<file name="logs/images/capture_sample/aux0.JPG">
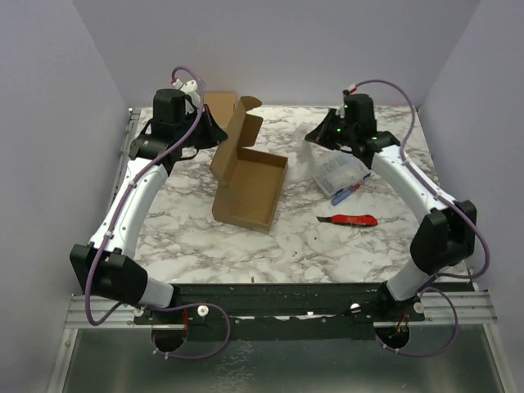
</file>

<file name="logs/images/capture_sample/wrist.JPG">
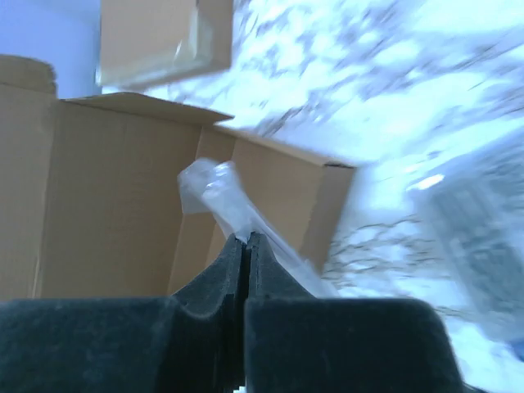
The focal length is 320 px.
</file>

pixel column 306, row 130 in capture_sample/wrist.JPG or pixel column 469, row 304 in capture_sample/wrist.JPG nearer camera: pixel column 469, row 304 in capture_sample/wrist.JPG
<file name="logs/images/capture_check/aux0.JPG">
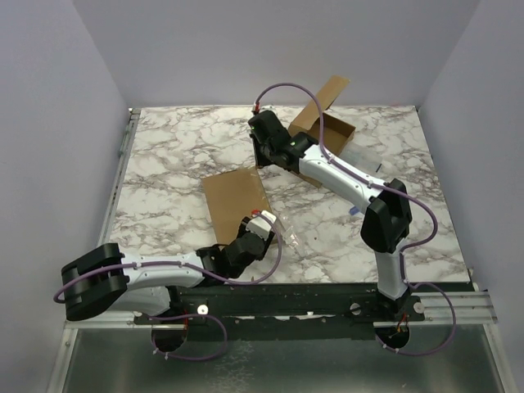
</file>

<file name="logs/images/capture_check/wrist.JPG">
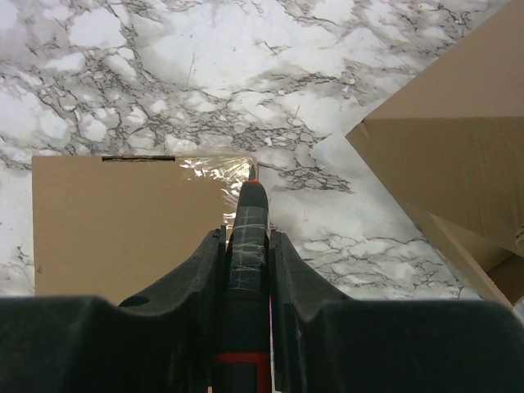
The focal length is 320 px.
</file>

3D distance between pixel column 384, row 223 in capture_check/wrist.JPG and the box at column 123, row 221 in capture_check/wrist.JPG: 23 cm
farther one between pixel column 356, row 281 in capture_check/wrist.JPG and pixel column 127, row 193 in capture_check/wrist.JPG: pixel column 356, row 281 in capture_check/wrist.JPG
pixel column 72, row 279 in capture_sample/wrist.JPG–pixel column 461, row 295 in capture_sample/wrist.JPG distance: 36 cm
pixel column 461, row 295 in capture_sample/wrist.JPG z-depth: 28 cm
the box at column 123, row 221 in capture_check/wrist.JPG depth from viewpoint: 25 cm
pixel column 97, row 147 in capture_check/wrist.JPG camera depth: 32 cm
